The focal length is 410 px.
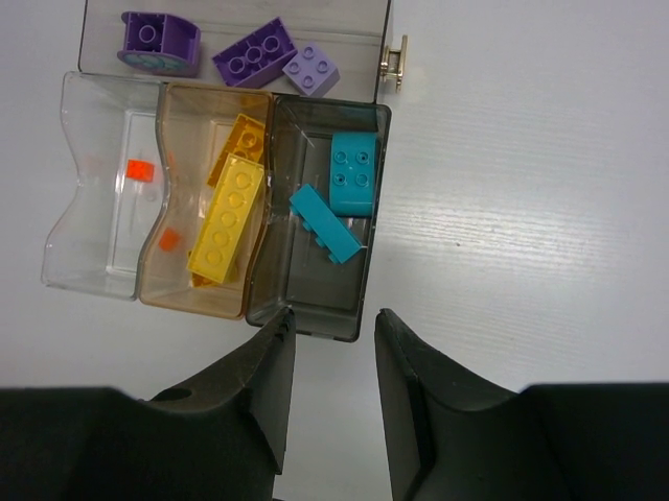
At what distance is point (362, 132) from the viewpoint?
1.040 ft

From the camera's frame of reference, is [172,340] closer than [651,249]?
No

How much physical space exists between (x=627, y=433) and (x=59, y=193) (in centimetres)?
44.0

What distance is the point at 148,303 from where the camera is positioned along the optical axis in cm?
28.9

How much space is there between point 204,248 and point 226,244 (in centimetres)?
1.8

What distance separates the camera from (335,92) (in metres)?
0.334

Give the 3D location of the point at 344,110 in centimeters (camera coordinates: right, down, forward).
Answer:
(0.3, -9.8, 27.9)

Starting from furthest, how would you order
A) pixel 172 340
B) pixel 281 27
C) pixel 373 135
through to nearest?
1. pixel 172 340
2. pixel 281 27
3. pixel 373 135

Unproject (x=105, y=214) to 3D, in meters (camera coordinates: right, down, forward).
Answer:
(-0.204, -0.034, 0.355)

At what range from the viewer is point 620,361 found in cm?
30.9

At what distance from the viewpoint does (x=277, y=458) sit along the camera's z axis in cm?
10.5

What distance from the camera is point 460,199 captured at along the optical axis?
0.323m

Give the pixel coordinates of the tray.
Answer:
(106,291)

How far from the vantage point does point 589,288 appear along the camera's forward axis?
0.312 m

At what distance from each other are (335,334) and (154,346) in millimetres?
182

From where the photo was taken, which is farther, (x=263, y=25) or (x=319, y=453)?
(x=319, y=453)

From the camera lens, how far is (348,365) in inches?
13.25

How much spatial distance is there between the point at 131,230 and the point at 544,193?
345 mm
